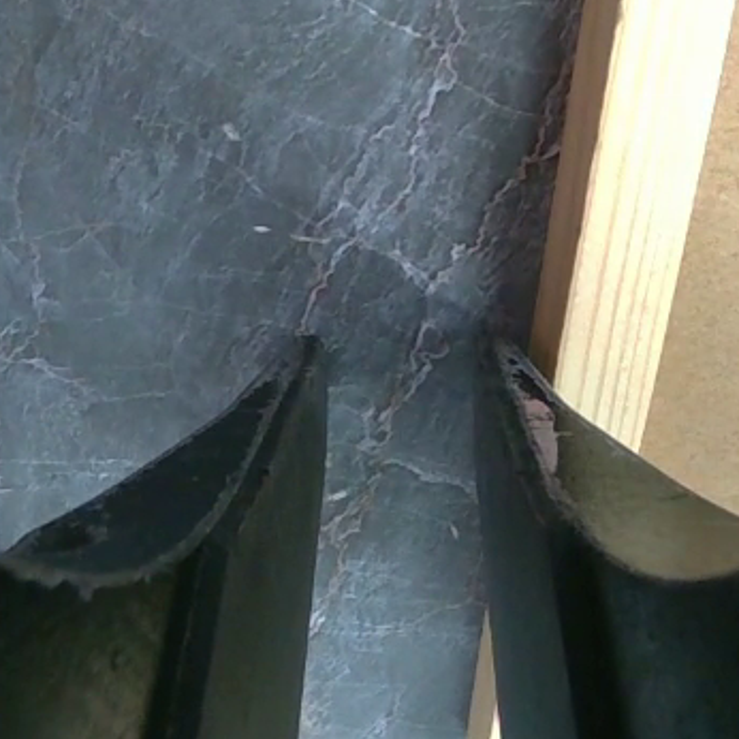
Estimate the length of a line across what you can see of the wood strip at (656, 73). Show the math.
Actual size ≈ 1.9 cm
Opposite edges: (575, 57), (715, 86)
Size in pixels = √((715 - 575)² + (86 - 57)²) = 143 px
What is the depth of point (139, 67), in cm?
13.4
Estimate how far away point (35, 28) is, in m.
0.132
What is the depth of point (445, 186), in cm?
14.1
